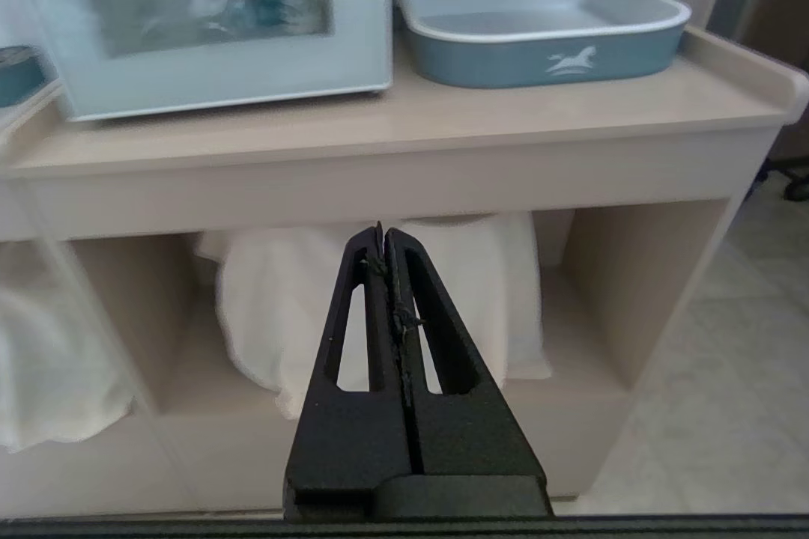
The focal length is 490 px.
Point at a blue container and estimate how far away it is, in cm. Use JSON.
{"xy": [488, 43], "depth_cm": 55.6}
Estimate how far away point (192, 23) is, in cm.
51.6
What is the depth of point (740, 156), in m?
0.530
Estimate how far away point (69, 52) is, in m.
0.520
